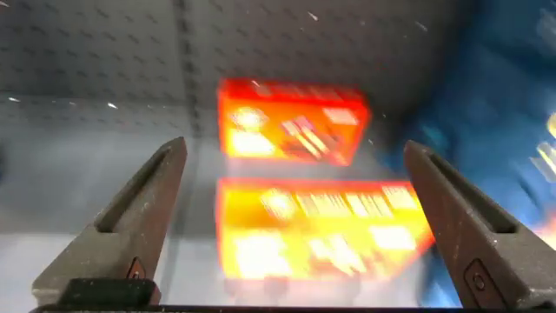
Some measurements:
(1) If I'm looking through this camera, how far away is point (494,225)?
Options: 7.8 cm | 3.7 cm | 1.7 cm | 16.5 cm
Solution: 7.8 cm
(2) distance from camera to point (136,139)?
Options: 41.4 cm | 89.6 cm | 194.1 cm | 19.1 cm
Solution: 41.4 cm
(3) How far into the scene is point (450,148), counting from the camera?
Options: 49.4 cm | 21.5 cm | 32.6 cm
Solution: 32.6 cm
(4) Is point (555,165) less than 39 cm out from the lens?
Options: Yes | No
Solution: Yes
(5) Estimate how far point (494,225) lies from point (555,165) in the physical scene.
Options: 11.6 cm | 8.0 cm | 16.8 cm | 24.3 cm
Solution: 24.3 cm
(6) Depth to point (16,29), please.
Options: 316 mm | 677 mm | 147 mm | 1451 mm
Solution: 316 mm
